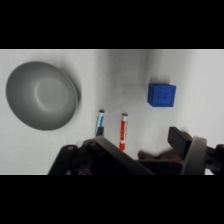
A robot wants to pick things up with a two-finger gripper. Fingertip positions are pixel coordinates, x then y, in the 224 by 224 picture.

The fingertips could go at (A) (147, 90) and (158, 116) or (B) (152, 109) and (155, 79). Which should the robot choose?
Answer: B

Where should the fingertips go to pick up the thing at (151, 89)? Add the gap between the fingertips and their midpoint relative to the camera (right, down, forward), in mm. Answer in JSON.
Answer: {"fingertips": [[157, 109], [161, 80]], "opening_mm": 79, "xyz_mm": [129, -50, 332]}

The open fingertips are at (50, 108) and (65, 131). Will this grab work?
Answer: Yes

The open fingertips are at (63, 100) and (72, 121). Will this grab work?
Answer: No

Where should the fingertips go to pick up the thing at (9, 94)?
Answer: [[51, 110], [59, 129]]

